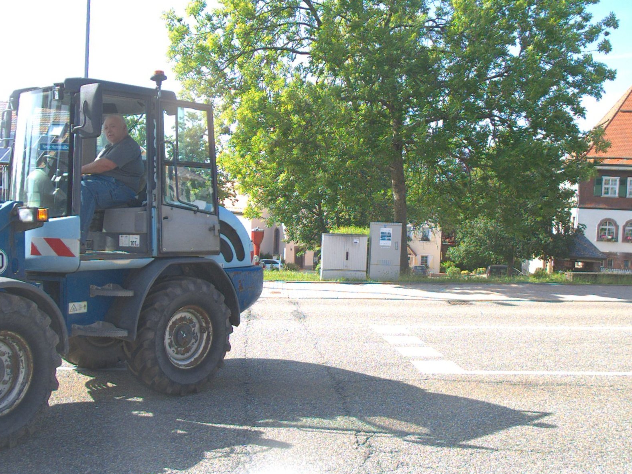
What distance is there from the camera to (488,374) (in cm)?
695

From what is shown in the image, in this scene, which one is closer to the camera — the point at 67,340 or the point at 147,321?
the point at 67,340

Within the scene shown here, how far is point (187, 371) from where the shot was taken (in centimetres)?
583

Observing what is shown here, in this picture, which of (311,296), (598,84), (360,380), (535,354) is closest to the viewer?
(360,380)

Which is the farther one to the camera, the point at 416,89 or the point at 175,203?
the point at 416,89

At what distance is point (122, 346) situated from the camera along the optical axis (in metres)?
6.82

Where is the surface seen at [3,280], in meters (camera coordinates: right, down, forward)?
(-2.19, 0.29, 4.49)

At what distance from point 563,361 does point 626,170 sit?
55.8 meters

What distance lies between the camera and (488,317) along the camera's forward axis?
440 inches

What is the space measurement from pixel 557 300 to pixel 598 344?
17.2 feet

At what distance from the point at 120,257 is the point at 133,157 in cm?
101

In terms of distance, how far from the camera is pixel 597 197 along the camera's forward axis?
5808 cm

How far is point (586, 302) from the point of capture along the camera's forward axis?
13.9 m

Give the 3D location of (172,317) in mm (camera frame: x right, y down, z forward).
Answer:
(-1252, 669, 5625)

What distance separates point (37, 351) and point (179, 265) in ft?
4.91

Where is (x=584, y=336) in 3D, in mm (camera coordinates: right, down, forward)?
(3888, 1383, 9481)

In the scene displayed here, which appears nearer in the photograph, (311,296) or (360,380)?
(360,380)

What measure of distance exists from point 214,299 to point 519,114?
44.1 ft

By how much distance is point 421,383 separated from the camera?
660 cm

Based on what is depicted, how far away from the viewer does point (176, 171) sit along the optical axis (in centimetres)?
582

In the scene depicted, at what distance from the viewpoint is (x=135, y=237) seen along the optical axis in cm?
584

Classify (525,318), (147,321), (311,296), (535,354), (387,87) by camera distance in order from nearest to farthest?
(147,321)
(535,354)
(525,318)
(311,296)
(387,87)

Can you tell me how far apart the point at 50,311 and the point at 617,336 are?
8064mm
